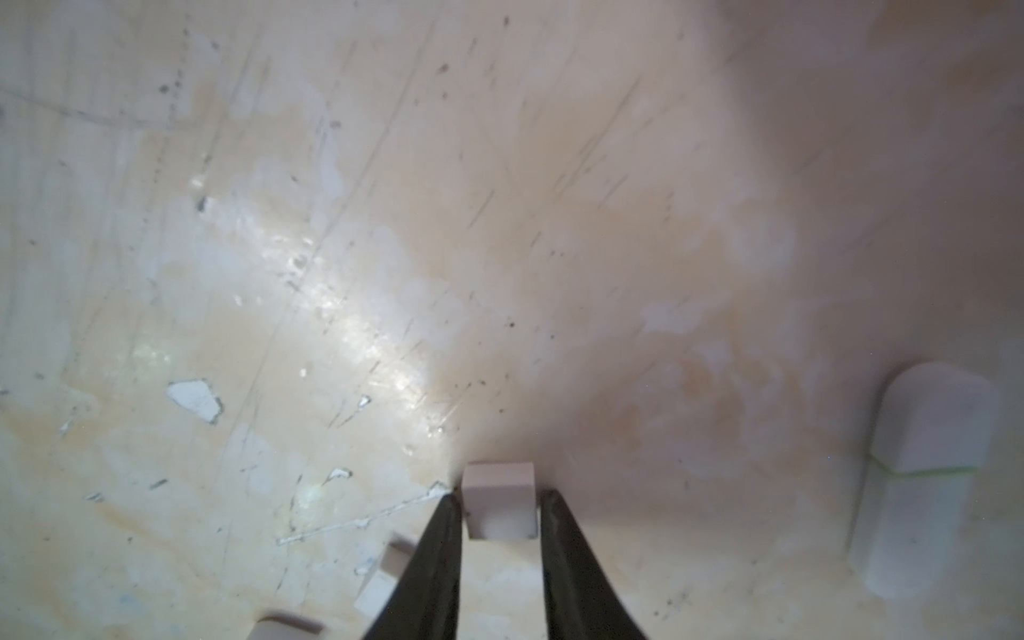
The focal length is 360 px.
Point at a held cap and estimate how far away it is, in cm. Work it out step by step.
Position in the image: (500, 480)
Endpoints: (497, 462), (501, 540)
Size in pixels = sqrt((501 - 497)^2 + (540 - 462)^2) = 78 px
Actual size: about 1.9 cm
Depth = focal length * actual size / size in pixels = 360 * 1.9 / 78 = 8.8 cm
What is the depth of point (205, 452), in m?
0.096
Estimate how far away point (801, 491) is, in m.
0.090
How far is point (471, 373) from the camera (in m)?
0.084
